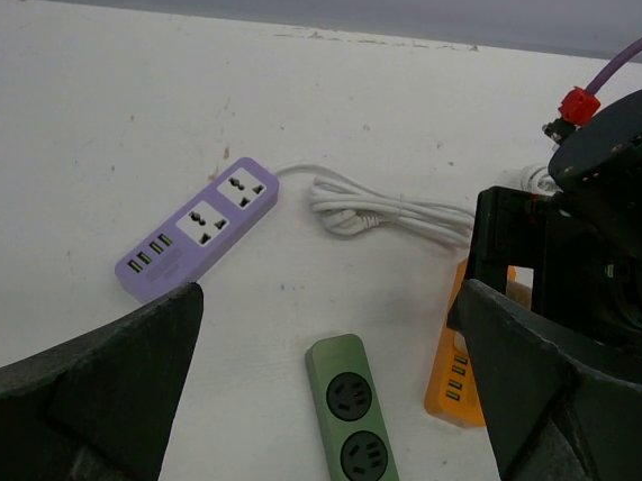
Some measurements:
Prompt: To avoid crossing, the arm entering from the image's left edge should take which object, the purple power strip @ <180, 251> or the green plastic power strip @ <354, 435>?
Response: the purple power strip

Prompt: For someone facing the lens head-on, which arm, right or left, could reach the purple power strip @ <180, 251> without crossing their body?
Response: right

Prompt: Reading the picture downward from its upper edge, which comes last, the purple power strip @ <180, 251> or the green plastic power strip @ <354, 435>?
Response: the green plastic power strip

